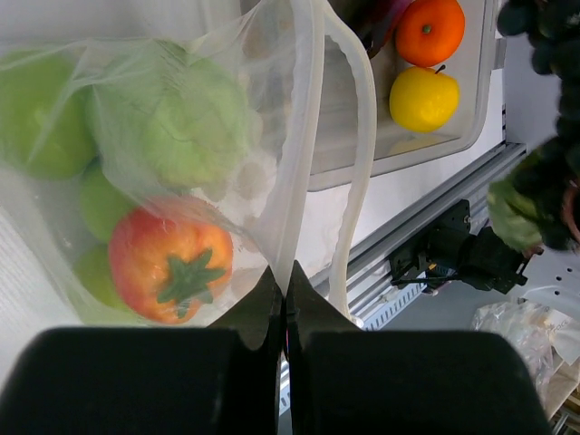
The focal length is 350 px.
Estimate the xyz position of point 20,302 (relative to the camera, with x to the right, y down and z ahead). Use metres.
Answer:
(-0.223, 0.067, 0.287)

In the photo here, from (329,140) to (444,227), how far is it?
0.929ft

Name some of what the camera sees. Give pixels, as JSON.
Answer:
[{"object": "cabbage", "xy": [181, 127]}, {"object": "zip-top bag", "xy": [272, 63]}, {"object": "zipper", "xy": [364, 153]}]

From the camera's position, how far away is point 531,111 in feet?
2.163

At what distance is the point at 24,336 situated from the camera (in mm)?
294

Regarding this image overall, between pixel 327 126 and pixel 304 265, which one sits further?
pixel 304 265

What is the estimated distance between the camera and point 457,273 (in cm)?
54.6

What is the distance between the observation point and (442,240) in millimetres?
555

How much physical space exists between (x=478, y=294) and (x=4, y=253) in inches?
30.65

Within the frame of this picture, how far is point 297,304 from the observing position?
0.307ft

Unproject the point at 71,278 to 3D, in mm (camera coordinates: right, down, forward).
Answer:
(-186, 49, 296)

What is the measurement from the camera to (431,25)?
0.390 m

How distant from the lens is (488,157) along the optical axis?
0.653m

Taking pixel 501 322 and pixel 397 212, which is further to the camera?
pixel 501 322

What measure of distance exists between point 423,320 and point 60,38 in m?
0.643

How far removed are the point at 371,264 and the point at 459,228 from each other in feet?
0.682

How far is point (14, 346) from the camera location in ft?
0.958

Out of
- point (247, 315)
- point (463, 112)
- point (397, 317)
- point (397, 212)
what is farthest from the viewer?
point (397, 317)
